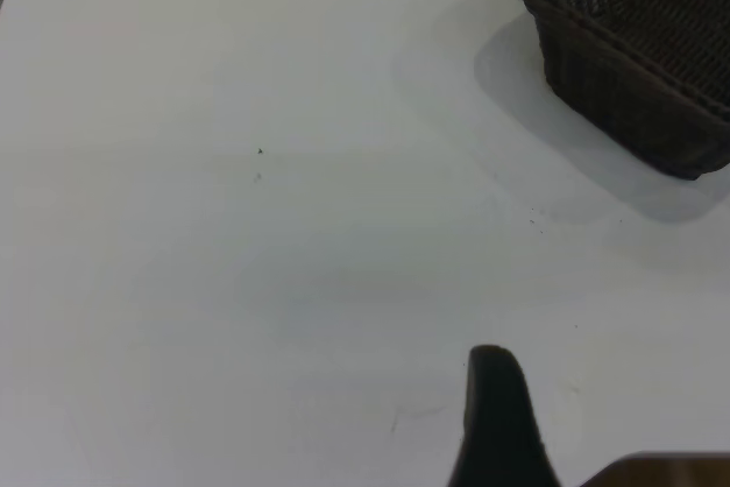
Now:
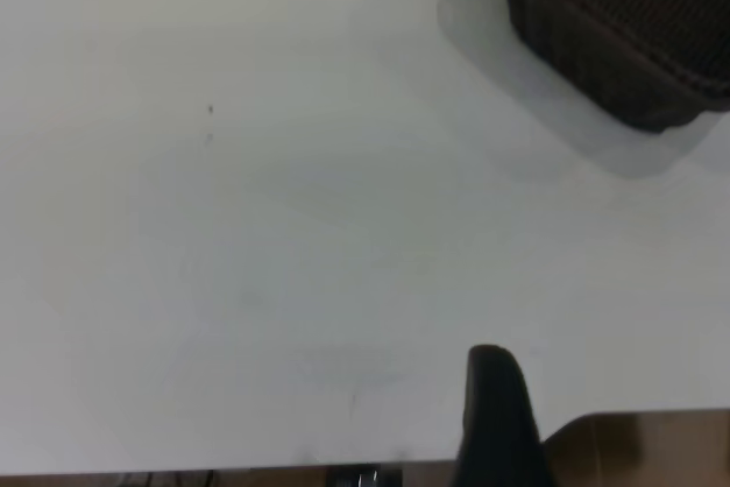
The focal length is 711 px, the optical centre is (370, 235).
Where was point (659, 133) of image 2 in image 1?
[695, 179]
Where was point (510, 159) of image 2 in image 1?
[546, 200]
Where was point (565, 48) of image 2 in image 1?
[599, 94]
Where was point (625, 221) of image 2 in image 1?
[665, 263]
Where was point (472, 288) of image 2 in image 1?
[509, 322]
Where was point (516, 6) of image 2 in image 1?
[550, 57]
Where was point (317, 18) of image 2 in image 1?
[360, 72]
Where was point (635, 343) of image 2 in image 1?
[679, 382]
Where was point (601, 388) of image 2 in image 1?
[645, 428]
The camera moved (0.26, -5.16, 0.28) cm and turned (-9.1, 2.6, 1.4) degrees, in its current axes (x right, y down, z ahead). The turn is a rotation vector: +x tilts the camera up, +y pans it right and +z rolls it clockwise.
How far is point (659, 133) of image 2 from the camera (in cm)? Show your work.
Same point in image 1: (695, 179)
Lens distortion: small
Corrected for the turn = (695, 179) rotated by (9.1, -2.6, -1.4) degrees = (662, 58)
Disparity in y = 58 − 133 = -75 px
Pixels from centre = 58 − 235 = -177 px
Depth = (focal length × move down − pixels from centre × move ahead) / disparity = (711 × (-5.16) − (-177) × 0.28) / (-75) = (-3668.76 − (-49.56)) / (-75) = -3619.2 / (-75) = 48.3 cm
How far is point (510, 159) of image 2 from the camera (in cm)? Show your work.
Same point in image 1: (546, 200)
Lens distortion: small
Corrected for the turn = (546, 200) rotated by (9.1, -2.6, -1.4) degrees = (513, 82)
Disparity in y = 82 − 159 = -77 px
Pixels from centre = 82 − 235 = -153 px
Depth = (focal length × move down − pixels from centre × move ahead) / disparity = (711 × (-5.16) − (-153) × 0.28) / (-77) = (-3668.76 − (-42.84)) / (-77) = -3625.92 / (-77) = 47.1 cm
